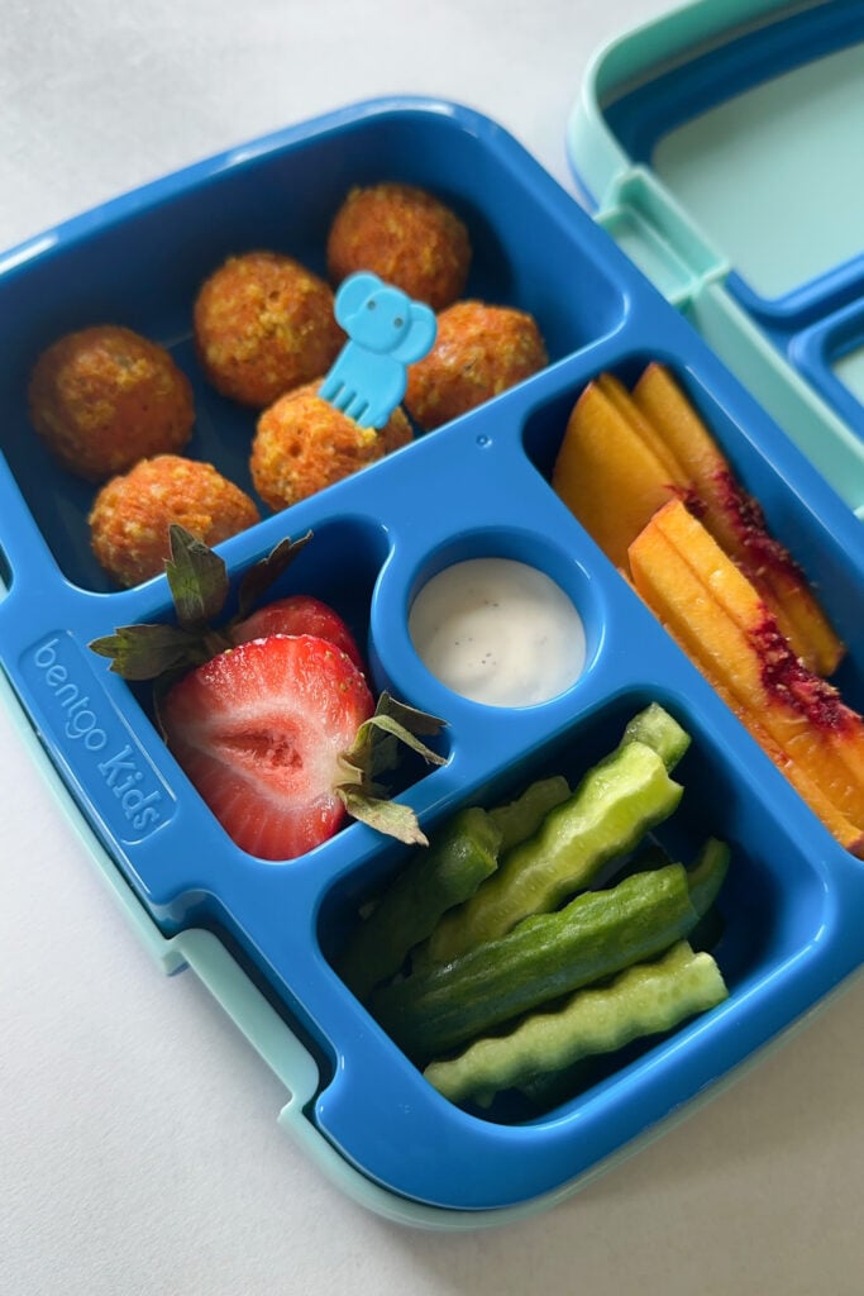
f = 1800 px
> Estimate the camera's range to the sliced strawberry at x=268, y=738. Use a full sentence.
The sliced strawberry at x=268, y=738 appears at a camera distance of 324 mm.
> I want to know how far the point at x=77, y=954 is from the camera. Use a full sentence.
In camera coordinates, the point at x=77, y=954 has a depth of 338 mm.
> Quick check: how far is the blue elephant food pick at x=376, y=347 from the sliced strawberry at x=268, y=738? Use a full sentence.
The actual distance between the blue elephant food pick at x=376, y=347 and the sliced strawberry at x=268, y=738 is close to 78 mm.
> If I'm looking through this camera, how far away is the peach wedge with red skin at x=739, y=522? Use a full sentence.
The peach wedge with red skin at x=739, y=522 appears at a camera distance of 352 mm.
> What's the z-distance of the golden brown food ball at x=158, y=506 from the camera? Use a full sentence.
The z-distance from the camera to the golden brown food ball at x=158, y=506 is 341 mm.
